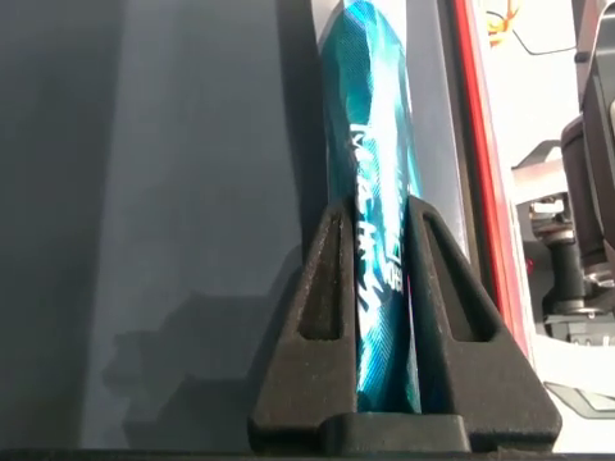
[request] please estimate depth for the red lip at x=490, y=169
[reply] 165 mm
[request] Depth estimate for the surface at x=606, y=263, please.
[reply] 353 mm
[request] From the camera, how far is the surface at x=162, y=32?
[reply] 203 mm
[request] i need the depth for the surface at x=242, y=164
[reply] 178 mm
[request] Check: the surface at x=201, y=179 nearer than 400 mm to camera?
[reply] Yes
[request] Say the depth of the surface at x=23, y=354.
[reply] 170 mm
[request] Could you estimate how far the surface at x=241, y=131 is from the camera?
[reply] 182 mm
